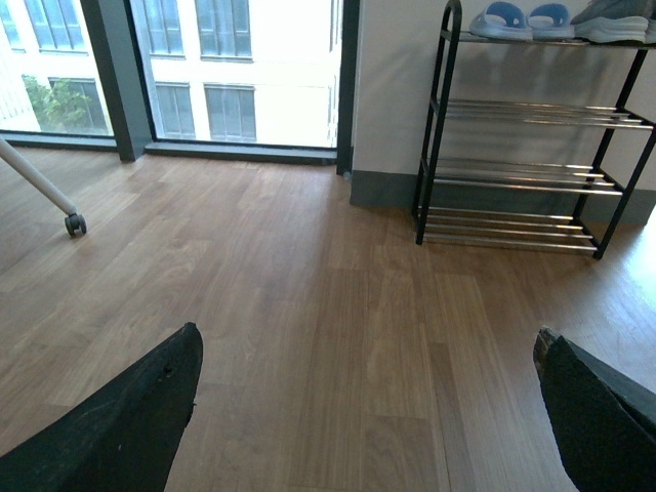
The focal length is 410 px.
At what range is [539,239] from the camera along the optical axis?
1186 mm

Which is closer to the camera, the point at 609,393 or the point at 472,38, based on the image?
the point at 609,393

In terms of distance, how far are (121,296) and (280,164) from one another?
0.95 m

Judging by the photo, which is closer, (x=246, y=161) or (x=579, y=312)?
(x=579, y=312)

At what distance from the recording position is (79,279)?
93.4 cm

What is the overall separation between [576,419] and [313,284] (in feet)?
2.86

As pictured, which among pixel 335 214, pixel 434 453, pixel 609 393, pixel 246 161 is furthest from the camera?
pixel 246 161

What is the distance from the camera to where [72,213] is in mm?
1127

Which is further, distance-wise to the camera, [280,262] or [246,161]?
[246,161]

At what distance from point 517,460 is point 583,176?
36.80 inches

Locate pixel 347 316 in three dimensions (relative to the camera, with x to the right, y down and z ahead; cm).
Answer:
(4.2, 13.3, 85.5)

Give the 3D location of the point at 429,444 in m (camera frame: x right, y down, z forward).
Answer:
(0.155, 0.291, 0.617)

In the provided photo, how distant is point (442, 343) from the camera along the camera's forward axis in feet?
2.61

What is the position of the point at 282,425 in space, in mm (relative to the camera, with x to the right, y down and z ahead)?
(-71, 273, 640)

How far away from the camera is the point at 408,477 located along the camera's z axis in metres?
0.58

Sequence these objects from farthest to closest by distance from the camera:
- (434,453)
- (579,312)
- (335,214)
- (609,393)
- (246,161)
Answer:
(246,161)
(335,214)
(579,312)
(434,453)
(609,393)

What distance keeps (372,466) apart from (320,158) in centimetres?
129.6

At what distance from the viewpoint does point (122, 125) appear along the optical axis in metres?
1.60

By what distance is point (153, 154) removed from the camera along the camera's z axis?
5.613 feet

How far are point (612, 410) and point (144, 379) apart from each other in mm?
86

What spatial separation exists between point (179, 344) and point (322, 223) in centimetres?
113.9

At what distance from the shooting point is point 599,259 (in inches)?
43.61

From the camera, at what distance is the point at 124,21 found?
4.976 ft
